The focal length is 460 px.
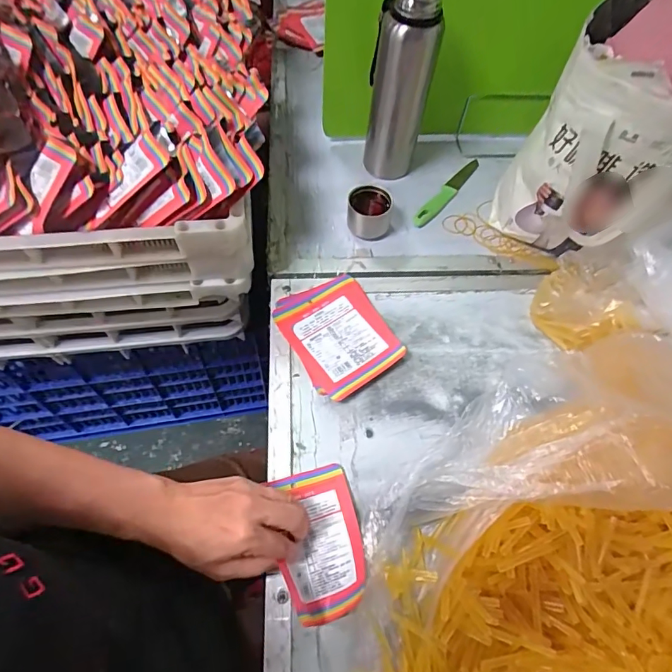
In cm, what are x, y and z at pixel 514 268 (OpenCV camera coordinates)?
(24.9, -9.5, 64.6)

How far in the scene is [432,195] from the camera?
2.327 feet

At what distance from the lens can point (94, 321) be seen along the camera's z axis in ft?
2.250

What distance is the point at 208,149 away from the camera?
1.695 ft

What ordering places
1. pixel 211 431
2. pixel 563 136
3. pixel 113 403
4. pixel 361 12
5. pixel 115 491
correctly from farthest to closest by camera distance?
pixel 211 431 → pixel 113 403 → pixel 361 12 → pixel 563 136 → pixel 115 491

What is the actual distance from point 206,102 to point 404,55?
0.815 feet

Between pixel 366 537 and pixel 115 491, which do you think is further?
pixel 366 537

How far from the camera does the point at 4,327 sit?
2.185 ft

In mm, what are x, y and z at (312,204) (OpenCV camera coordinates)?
(-35, -197, 692)

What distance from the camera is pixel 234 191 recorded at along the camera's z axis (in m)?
0.504

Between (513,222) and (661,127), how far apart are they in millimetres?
219

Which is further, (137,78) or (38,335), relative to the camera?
(38,335)

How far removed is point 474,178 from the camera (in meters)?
0.726

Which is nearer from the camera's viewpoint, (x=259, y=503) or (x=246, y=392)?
(x=259, y=503)

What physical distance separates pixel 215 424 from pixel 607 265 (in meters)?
0.926

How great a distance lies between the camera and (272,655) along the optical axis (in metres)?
0.416

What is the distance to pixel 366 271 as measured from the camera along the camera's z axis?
637mm

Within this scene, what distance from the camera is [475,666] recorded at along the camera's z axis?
15.49 inches

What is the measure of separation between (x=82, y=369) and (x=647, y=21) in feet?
3.157

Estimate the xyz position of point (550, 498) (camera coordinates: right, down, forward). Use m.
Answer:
(0.191, 0.144, 0.412)

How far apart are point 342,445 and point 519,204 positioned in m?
0.396

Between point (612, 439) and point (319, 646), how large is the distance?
1.075 feet

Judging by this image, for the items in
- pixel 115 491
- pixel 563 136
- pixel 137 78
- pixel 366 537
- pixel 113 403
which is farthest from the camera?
pixel 113 403
